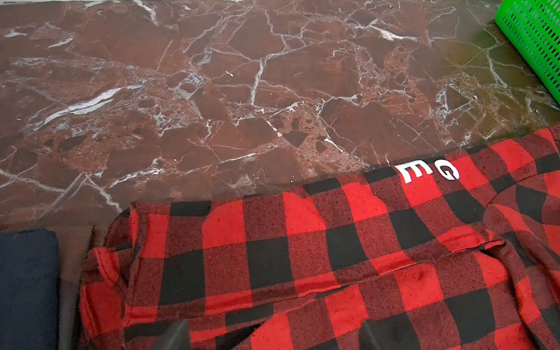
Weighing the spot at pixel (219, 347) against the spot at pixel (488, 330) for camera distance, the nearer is the spot at pixel (219, 347).
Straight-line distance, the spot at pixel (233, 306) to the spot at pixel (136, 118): 234 mm.
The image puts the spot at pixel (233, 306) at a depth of 213 mm.
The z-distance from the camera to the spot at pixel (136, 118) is 316 mm.
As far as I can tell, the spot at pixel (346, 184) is 289 mm from the camera.
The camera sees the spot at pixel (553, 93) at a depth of 436 mm.
